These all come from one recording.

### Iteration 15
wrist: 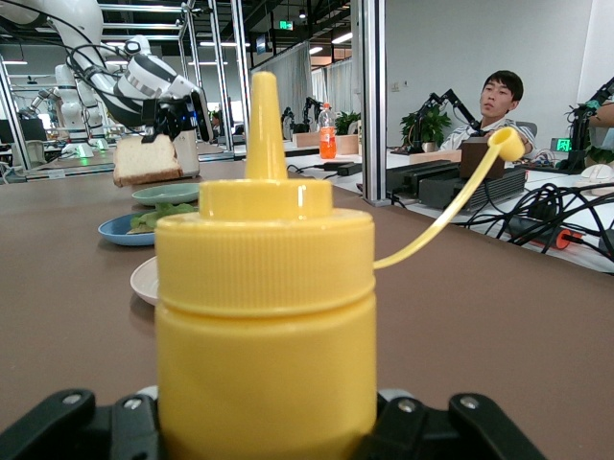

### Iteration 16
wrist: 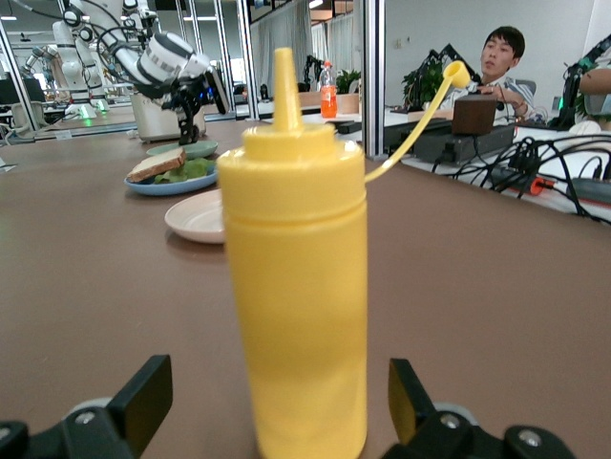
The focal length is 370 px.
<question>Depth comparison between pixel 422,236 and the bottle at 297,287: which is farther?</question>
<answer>Pixel 422,236.</answer>
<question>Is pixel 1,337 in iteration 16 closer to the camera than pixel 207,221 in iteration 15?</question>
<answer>Nope.</answer>
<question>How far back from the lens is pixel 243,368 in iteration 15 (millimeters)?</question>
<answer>85 mm.</answer>
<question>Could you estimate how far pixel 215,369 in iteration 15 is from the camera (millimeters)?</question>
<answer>86 mm.</answer>
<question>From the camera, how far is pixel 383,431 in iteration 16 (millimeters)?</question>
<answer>213 mm.</answer>
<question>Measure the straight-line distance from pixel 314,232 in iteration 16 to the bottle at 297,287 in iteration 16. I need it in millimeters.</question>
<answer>22 mm.</answer>
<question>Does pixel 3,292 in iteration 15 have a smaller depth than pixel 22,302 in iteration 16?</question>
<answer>Nope.</answer>
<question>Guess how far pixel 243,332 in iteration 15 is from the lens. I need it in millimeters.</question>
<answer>84 mm.</answer>
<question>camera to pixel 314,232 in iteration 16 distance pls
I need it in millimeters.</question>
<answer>130 mm.</answer>
